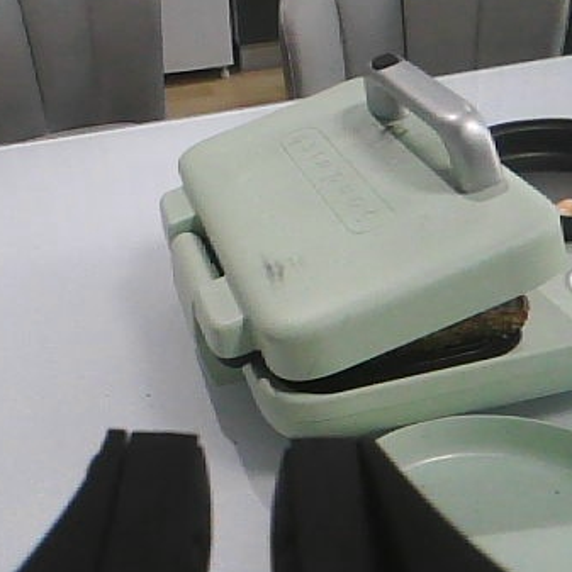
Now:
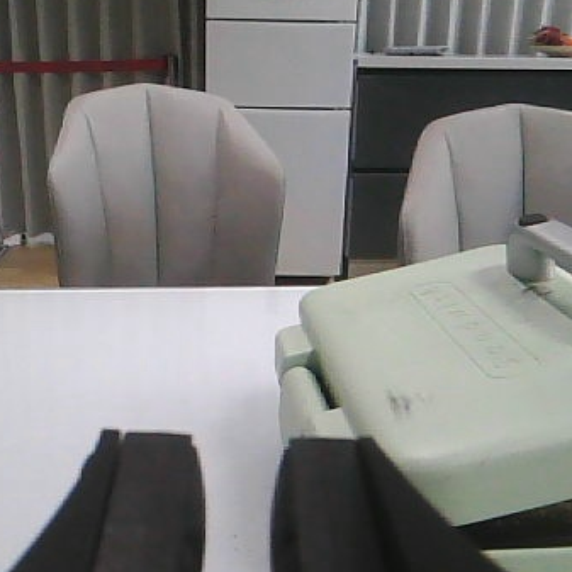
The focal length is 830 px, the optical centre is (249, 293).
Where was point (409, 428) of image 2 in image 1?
[284, 295]
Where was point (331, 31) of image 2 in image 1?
out of view
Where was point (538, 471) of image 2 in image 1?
[394, 318]
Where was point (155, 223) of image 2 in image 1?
[28, 46]
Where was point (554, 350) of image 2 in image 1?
[406, 198]
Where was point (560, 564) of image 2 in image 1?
[420, 387]
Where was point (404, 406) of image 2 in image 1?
[278, 273]
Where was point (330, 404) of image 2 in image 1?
[217, 269]
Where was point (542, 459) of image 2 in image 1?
[396, 308]
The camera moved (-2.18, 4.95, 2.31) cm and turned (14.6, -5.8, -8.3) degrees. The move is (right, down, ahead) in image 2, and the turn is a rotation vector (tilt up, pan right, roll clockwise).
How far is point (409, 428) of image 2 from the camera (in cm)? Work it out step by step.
In image 1: (284, 295)
Lens distortion: small
Corrected for the turn = (284, 295) rotated by (-14.6, 5.8, 8.3) degrees = (355, 523)
Shift in y = 523 - 428 = 95 px
Pixels from centre = 523 - 293 = 230 px
Depth = (focal length * move down - pixels from centre * move ahead) / shift = (830 * 4.95 - 230 * 2.31) / 95 = (4108.5 - 531.3) / 95 = 3577.2 / 95 = 37.7 cm
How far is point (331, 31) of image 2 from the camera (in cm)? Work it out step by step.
In image 1: out of view, so can't triangulate
Estimated depth ≈ 315.2 cm
